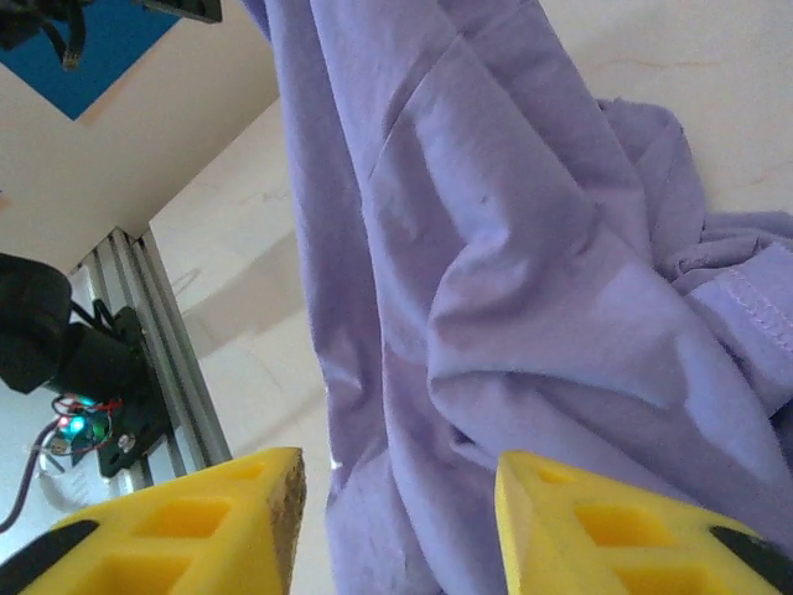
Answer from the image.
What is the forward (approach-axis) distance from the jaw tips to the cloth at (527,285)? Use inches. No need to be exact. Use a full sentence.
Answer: Depth-wise, along the approach, the cloth at (527,285) lies in front of the fingers by 4 in.
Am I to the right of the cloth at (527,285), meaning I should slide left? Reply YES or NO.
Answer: NO
